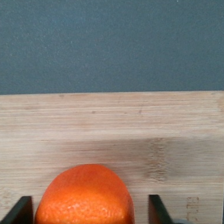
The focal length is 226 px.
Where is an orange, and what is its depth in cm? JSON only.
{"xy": [83, 218], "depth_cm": 12.3}
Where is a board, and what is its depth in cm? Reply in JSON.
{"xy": [92, 130], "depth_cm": 17.3}
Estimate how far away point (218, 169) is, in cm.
17.8
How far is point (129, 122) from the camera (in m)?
0.17
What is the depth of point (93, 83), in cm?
18.3
